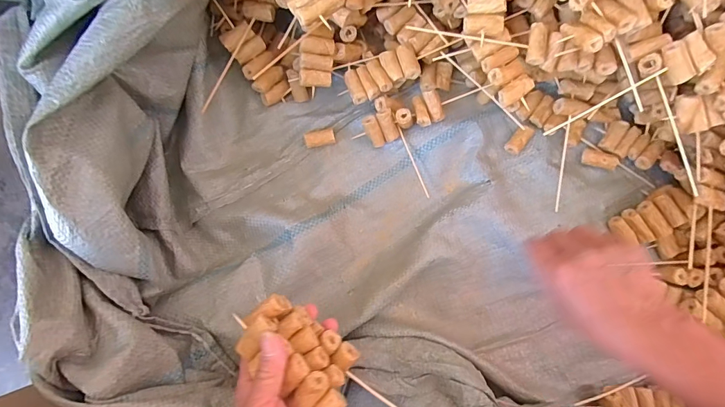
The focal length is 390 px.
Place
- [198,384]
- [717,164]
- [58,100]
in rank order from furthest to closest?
[717,164], [198,384], [58,100]

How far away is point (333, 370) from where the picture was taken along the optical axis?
0.331 m

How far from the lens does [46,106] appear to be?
30.8 centimetres

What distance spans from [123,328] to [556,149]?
513 millimetres

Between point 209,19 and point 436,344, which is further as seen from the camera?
point 209,19

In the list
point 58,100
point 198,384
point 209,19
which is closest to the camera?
point 58,100

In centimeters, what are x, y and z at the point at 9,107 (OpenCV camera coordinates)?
(-32.3, -8.8, 36.0)

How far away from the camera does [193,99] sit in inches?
18.19

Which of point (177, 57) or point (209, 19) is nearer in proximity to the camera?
point (177, 57)

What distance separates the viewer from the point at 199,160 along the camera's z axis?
476 millimetres

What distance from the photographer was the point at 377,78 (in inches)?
18.27

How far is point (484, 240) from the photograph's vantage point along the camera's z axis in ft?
1.534

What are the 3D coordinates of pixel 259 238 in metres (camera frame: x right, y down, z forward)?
(-0.121, 0.041, 0.465)

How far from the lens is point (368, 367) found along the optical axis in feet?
1.329

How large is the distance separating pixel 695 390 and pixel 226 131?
51.7 centimetres

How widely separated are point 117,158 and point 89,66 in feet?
0.281

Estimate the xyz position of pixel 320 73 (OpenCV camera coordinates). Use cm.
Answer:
(-4.9, -15.2, 46.0)

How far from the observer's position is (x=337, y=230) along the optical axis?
47.0 centimetres

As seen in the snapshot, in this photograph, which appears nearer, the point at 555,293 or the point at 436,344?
the point at 555,293

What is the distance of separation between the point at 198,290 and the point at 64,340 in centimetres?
13.0

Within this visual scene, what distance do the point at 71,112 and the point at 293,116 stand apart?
235 millimetres

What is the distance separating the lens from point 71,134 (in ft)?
1.107

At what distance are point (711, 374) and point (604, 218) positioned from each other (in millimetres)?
234
